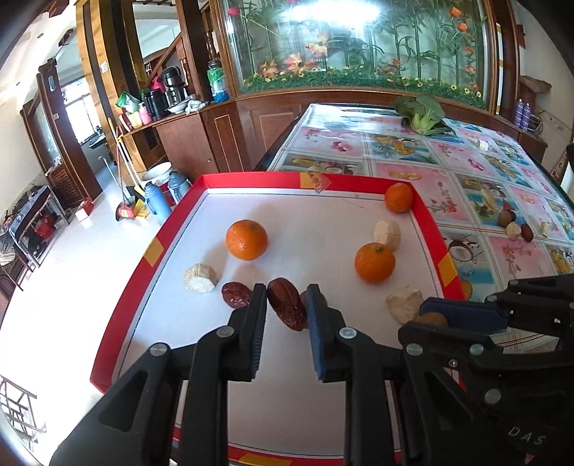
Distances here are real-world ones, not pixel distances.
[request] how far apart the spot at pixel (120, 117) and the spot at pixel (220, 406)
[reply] approximately 202.9 cm
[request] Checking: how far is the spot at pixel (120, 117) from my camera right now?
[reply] approximately 122.0 cm
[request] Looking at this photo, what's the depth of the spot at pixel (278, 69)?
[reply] approximately 107.3 cm
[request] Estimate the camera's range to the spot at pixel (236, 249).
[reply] approximately 17.2 cm
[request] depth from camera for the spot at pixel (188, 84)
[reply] approximately 124.1 cm
